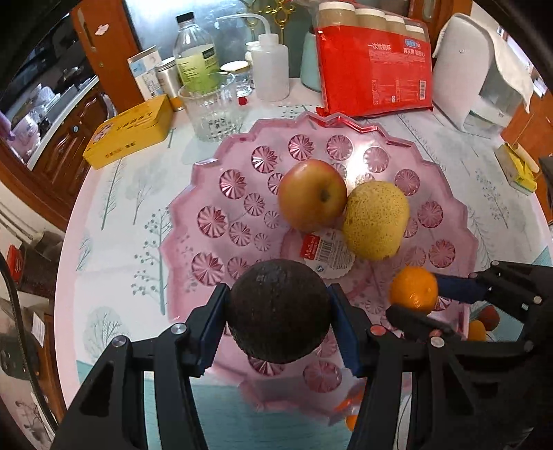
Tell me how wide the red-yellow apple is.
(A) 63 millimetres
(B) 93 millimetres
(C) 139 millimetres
A
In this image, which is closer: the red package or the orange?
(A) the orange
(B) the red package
A
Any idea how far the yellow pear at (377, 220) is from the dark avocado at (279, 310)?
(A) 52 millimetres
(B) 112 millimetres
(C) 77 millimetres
B
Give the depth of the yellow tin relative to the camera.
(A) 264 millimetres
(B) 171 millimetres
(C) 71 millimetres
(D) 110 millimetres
A
